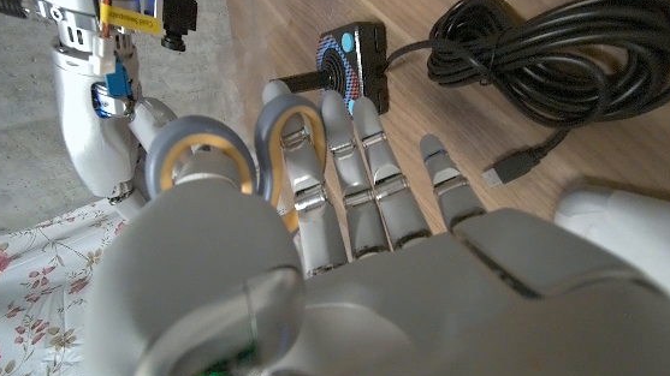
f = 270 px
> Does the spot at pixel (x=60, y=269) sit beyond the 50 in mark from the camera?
No.
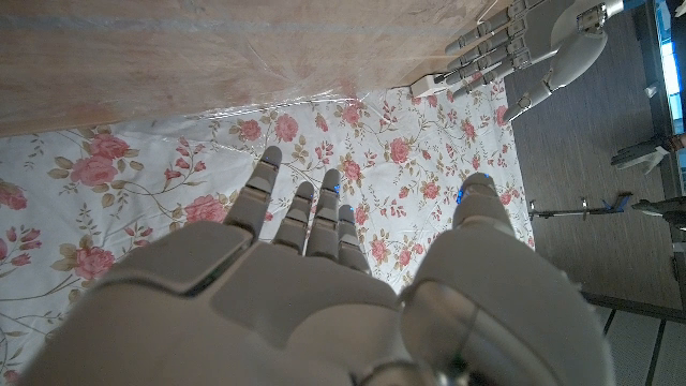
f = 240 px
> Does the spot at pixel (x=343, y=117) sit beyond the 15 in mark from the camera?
Yes.
